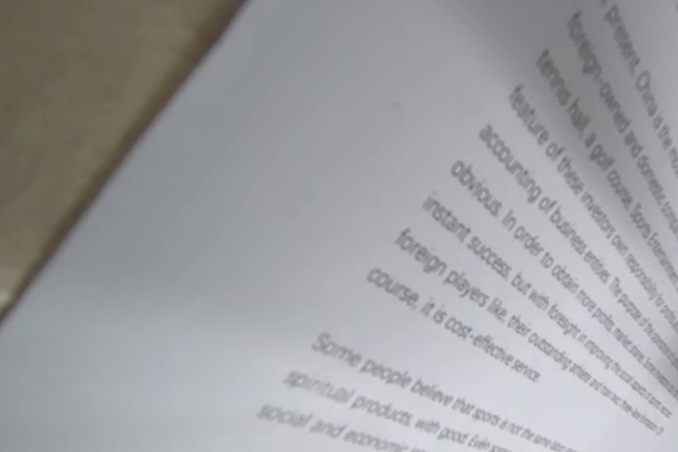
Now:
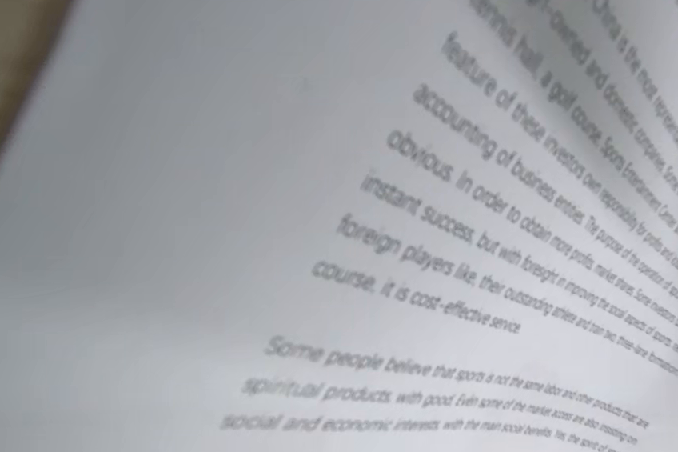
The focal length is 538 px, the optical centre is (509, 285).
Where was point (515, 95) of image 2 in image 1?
moved
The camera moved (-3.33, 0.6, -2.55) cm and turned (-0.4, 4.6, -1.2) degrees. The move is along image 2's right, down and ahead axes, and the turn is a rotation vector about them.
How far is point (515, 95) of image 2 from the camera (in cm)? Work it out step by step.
In image 1: it moved, so can't triangulate
Estimated depth ≈ 7.1 cm
